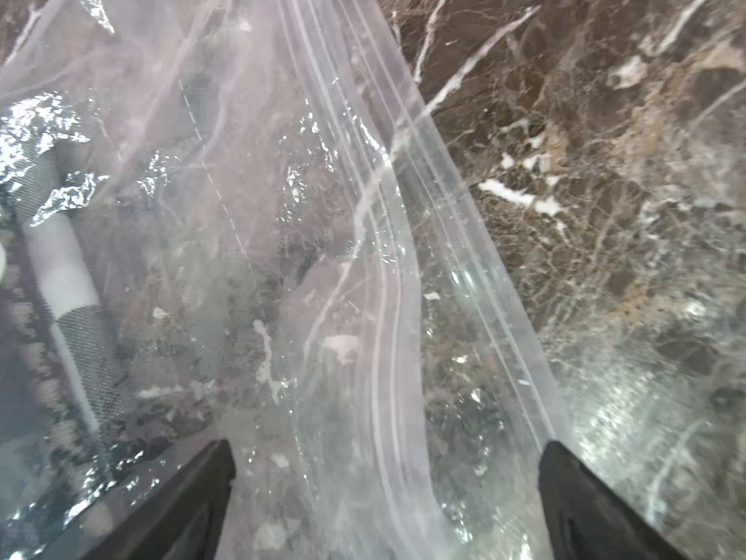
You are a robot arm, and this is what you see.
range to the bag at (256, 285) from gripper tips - 14 cm.
